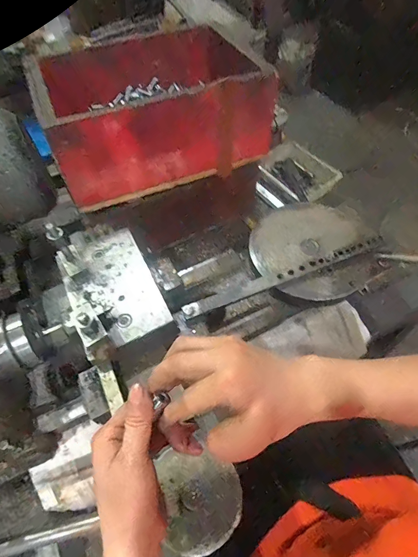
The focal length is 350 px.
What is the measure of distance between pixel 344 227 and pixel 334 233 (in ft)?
0.066

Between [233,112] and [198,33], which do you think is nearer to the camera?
[233,112]

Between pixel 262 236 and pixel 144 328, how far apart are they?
0.248 m

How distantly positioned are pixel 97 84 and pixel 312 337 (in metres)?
0.633

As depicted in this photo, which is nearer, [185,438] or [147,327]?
[185,438]

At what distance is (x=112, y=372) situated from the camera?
1.430 ft

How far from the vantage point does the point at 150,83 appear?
2.223 feet

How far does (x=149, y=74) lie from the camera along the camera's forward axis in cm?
69.2

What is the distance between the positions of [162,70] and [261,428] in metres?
0.690

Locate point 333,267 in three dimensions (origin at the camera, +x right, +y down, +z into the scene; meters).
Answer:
(0.189, -0.017, 0.529)

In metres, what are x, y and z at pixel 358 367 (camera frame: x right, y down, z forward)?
(0.131, 0.078, 0.307)

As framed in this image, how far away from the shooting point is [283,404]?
10.17 inches

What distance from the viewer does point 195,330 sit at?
49.3 cm

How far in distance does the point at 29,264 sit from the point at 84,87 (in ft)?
1.197

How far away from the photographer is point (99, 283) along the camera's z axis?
482mm

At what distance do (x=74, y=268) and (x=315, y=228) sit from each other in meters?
0.384

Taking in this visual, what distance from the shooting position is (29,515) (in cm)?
53.5

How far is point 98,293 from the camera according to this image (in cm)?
47.4

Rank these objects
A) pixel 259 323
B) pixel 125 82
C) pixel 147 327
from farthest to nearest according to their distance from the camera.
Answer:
1. pixel 125 82
2. pixel 259 323
3. pixel 147 327

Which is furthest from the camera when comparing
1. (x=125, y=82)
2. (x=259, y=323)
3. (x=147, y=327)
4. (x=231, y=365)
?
(x=125, y=82)

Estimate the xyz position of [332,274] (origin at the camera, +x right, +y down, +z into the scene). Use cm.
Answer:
(18.6, -0.7, 52.6)

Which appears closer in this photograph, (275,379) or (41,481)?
(275,379)

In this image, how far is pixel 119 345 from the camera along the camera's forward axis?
0.433 metres
